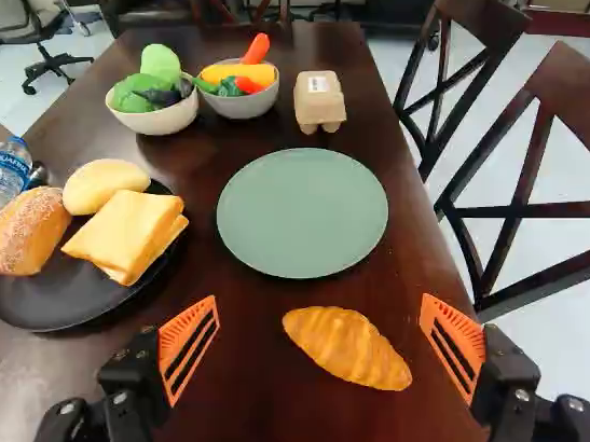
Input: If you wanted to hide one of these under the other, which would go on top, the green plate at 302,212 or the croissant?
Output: the green plate
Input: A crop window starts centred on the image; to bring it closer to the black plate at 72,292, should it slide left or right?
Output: left
